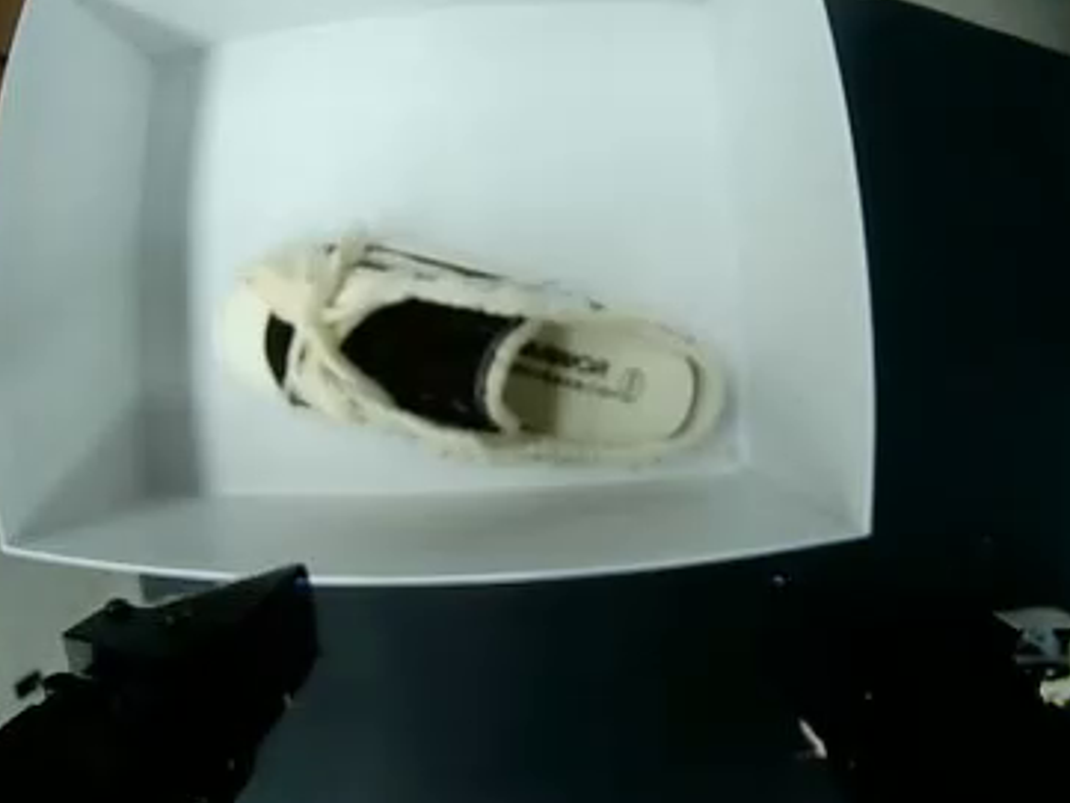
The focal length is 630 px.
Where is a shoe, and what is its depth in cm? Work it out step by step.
Pixel: (449, 357)
Opposite edges: (448, 450), (493, 275)
Span in the image = sqrt((493 - 448)^2 + (450 - 275)^2) = 181 px
Real span ≈ 8.0 cm
Distance from the camera = focal length * real span / span in the image = 630 * 8.0 / 181 = 27.8 cm
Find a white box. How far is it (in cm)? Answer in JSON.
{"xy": [523, 60], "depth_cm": 33.9}
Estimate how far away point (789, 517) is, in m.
0.241
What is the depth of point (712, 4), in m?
0.330
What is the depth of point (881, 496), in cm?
35.2
